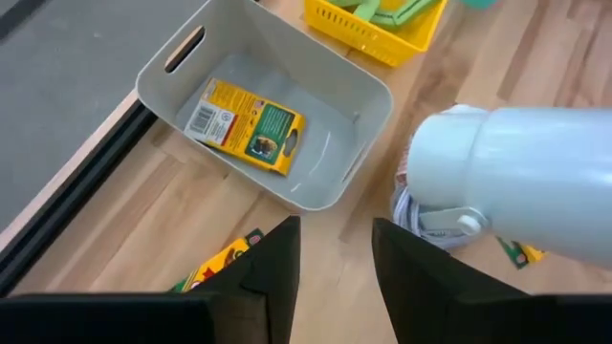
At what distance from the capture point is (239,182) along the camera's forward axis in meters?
0.32

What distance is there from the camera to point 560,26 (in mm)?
441

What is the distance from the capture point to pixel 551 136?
19.5 cm

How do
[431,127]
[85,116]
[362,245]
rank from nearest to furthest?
[431,127] < [362,245] < [85,116]

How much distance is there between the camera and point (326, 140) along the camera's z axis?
1.132 ft

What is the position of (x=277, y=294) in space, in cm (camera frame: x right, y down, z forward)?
(-0.7, 2.7, 6.9)

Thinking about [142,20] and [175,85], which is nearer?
[175,85]

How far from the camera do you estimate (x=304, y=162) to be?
0.33 m

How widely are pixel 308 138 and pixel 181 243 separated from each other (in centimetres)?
16.9

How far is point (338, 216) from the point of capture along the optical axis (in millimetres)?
329

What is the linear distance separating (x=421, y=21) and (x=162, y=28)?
123.8 cm

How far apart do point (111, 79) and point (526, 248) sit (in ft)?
4.57

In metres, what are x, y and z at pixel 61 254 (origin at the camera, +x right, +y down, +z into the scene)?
(-0.229, 0.074, 0.283)

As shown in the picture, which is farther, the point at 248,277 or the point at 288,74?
the point at 288,74

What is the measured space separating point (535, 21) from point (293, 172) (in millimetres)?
417

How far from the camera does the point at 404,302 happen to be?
7.9 centimetres

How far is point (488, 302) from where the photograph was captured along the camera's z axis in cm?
4.8

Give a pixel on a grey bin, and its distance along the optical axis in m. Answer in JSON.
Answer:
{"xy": [363, 94], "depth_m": 0.305}
